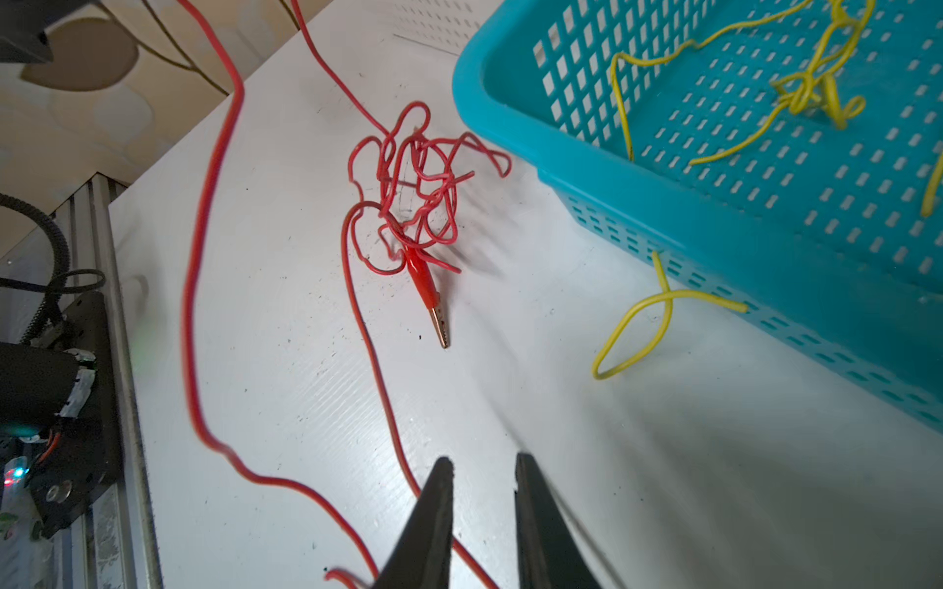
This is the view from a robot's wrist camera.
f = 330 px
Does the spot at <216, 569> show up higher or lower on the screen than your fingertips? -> lower
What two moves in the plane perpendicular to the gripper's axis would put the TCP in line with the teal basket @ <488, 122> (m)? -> 0.004 m right; 0.083 m up
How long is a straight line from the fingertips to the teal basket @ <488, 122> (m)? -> 0.107 m
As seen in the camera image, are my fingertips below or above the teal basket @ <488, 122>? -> below
